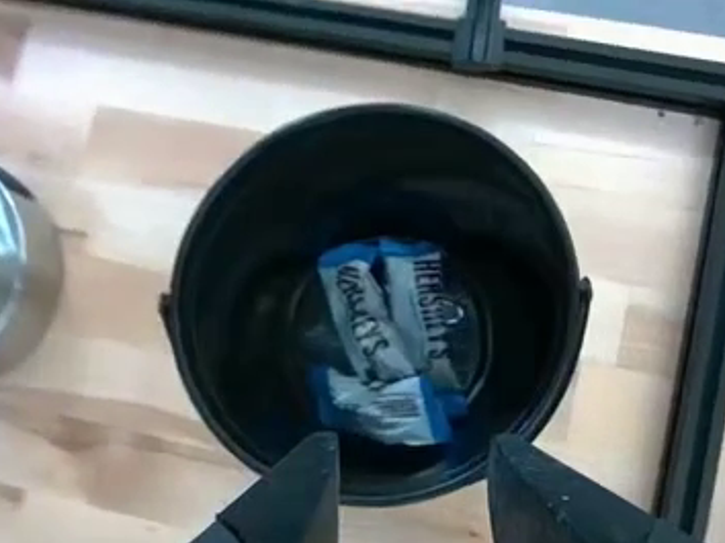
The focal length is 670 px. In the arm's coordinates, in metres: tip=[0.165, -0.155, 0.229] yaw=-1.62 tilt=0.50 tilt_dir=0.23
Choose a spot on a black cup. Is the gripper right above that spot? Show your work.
Black cup: pixel (373, 171)
Spot straight below the gripper: (456, 454)
Gap right in the picture ~ -0.034 m
Gap up in the picture ~ 0.122 m
Picture right, in the arm's axes = (cos(yaw), sin(yaw)) = (cos(-1.62), sin(-1.62)) = (-0.049, -0.999)
Picture up, in the arm's axes = (-sin(yaw), cos(yaw)) = (0.999, -0.049)
Move = gap right * picture right + gap up * picture up = -0.034 * (-0.049, -0.999) + 0.122 * (0.999, -0.049) = (0.124, 0.028) m
Target = tip + move = (0.165, -0.155) + (0.124, 0.028) = (0.289, -0.127) m
Length of the move = sqrt(0.124**2 + 0.028**2) = 0.127 m
Lined up (within 0.02 m)? 0.127 >= 0.02, so no
